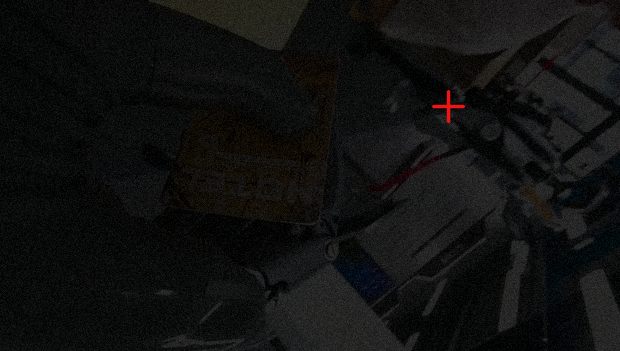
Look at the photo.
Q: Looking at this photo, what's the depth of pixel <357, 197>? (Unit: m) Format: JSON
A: {"value_m": 1.40}
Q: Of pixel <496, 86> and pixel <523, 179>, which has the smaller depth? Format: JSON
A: {"value": "pixel <523, 179>"}
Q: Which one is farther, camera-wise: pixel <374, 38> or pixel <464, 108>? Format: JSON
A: {"value": "pixel <374, 38>"}
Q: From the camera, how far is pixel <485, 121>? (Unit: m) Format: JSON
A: {"value_m": 1.63}
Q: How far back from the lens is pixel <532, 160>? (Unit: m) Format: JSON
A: {"value_m": 1.60}
